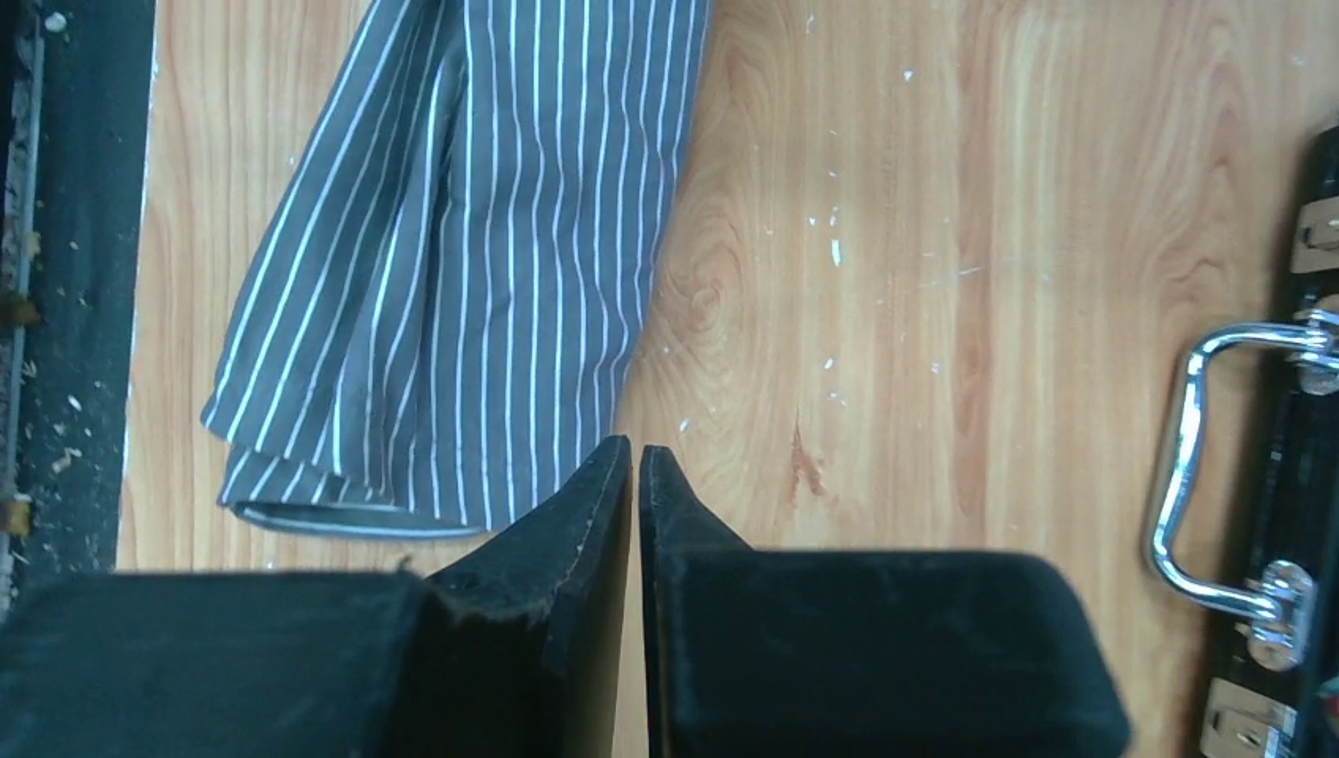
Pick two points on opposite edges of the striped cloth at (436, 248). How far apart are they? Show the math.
Actual size ~ 9.5 cm
Edge pixels: (282, 203), (644, 309)
Apparent size = sqrt((644 - 282)**2 + (309 - 203)**2) = 377 px
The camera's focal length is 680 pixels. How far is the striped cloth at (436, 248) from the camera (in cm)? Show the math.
Depth = focal length * actual size / apparent size = 680 * 9.5 / 377 = 17.1 cm
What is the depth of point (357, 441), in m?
0.167
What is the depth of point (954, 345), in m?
0.240
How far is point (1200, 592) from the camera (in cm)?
23.5
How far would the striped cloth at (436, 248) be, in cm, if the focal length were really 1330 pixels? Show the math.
Depth = focal length * actual size / apparent size = 1330 * 9.5 / 377 = 33.5 cm
